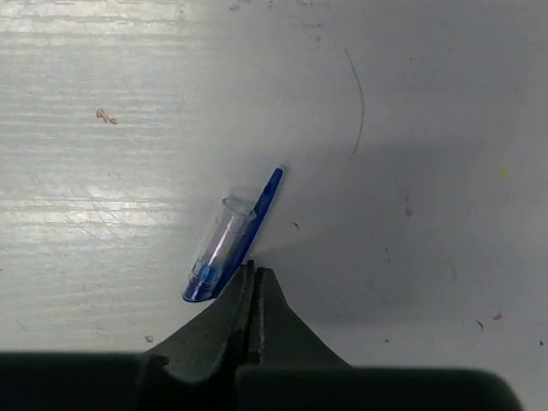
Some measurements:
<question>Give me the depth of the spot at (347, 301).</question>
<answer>about 0.158 m</answer>
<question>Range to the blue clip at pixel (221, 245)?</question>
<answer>about 0.148 m</answer>
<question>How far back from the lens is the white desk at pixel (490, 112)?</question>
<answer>about 0.139 m</answer>
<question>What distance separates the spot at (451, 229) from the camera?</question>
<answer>about 0.151 m</answer>
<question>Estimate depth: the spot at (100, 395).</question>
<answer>about 0.032 m</answer>
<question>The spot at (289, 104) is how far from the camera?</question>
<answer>about 0.135 m</answer>
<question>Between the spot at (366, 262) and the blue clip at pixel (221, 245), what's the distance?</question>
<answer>about 0.048 m</answer>
